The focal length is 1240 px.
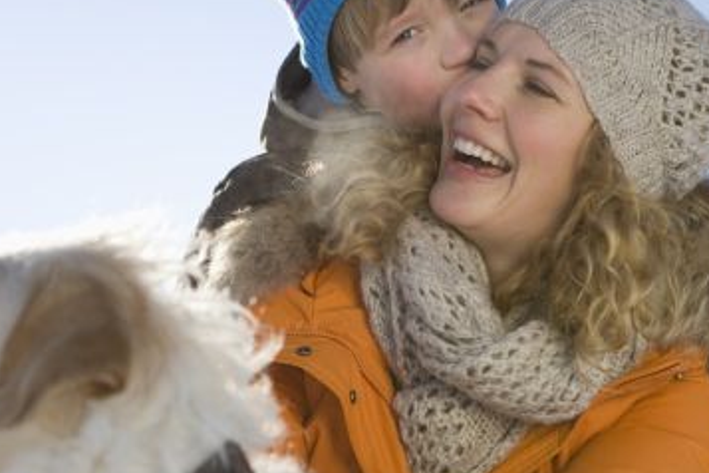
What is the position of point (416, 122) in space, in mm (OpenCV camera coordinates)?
(199, -369, 4009)

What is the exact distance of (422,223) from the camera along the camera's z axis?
3.66 m

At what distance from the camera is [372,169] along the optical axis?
375cm

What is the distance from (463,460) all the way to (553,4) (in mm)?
1295

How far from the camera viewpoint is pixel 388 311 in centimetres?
363

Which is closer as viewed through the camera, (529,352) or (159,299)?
(159,299)

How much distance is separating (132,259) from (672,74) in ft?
5.36

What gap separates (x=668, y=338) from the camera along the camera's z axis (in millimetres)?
3308

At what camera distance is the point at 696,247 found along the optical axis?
347 cm

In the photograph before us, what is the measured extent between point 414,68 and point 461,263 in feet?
2.46

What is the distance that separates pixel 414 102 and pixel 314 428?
1.12 meters

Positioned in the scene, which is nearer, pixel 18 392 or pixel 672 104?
pixel 18 392

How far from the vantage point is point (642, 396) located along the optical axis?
332 cm

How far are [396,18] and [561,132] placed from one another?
90cm

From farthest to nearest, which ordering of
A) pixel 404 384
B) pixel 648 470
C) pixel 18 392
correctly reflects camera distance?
pixel 404 384 → pixel 648 470 → pixel 18 392

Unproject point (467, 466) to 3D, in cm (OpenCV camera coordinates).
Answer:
(31, 63, 340)

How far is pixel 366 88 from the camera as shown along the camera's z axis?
4.15 m

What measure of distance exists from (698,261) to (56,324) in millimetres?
1869

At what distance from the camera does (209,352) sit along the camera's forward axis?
8.35ft

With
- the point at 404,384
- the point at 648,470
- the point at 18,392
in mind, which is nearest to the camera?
the point at 18,392

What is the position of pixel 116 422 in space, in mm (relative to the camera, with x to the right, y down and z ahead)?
(-460, 358, 2379)

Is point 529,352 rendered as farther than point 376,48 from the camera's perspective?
No

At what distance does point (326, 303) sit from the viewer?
3.70 meters
